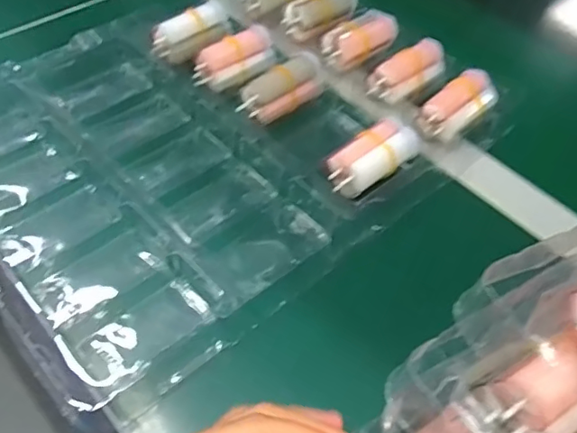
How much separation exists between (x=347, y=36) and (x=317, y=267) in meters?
0.212

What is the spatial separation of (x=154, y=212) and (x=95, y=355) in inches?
3.94

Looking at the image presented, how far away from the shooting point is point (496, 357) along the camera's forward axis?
21.1 cm

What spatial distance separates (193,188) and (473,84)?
0.746 ft

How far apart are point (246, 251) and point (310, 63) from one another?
17.0 cm

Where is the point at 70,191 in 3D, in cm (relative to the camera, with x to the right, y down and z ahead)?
(-14.9, -1.7, 36.4)

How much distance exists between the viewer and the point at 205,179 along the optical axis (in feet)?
1.262

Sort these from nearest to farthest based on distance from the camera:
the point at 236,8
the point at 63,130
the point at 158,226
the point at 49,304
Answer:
the point at 49,304, the point at 158,226, the point at 63,130, the point at 236,8

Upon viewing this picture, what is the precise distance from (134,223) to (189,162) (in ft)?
0.223

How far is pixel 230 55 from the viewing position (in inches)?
17.17

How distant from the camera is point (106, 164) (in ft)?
1.246

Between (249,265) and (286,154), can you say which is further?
(286,154)

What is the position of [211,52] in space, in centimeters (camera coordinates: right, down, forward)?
(-6.1, -12.8, 43.4)

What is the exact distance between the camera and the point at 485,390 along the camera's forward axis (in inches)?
8.26

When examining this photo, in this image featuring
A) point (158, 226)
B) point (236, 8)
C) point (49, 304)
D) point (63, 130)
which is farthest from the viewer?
point (236, 8)

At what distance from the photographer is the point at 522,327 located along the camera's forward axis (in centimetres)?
21.0

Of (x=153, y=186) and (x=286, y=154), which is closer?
(x=153, y=186)

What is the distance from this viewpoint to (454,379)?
211 mm

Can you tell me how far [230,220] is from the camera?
1.199ft

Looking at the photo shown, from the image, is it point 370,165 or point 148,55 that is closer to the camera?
point 370,165

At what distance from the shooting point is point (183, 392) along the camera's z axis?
301 millimetres

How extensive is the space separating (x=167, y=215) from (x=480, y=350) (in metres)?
0.216

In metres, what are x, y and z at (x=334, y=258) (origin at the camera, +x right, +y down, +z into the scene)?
(0.030, 0.028, 0.355)
